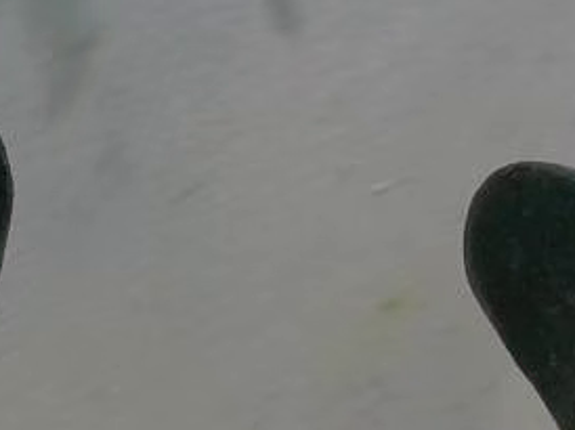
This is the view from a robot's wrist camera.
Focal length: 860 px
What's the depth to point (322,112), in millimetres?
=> That's 276mm.
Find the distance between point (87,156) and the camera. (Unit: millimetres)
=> 241mm, roughly.
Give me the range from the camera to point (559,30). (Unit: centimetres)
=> Point (559,30) sits about 31.0cm away.
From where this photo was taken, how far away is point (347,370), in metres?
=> I'd say 0.355m.
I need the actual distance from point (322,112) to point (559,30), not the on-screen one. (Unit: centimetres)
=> I'd say 9.8cm.
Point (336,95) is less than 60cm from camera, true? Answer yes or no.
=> Yes
